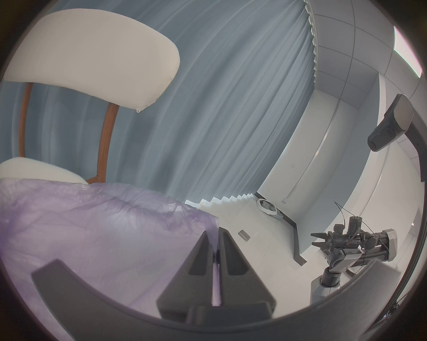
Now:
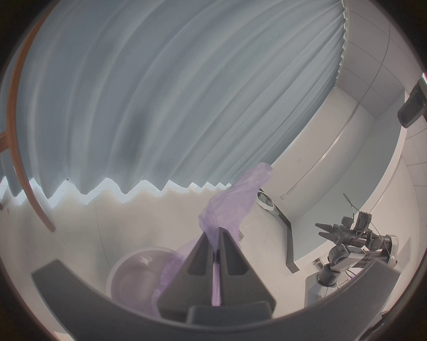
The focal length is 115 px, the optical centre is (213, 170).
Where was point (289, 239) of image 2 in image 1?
[295, 238]
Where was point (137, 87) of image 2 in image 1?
[164, 144]
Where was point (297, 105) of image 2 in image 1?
[278, 122]
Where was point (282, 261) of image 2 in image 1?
[290, 256]
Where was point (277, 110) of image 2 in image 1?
[260, 132]
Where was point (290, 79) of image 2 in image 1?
[265, 107]
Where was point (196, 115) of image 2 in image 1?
[201, 153]
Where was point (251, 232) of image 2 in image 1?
[256, 234]
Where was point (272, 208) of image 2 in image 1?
[275, 212]
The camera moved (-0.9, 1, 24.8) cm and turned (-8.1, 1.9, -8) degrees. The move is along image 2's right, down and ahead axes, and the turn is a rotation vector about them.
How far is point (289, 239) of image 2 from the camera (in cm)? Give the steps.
Same point in image 1: (295, 238)
Lens distortion: too large to triangulate
Depth by eye ≈ 123.8 cm
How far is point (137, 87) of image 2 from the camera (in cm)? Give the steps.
Same point in image 1: (164, 144)
Lens distortion: too large to triangulate
Depth by eye ≈ 25.5 cm
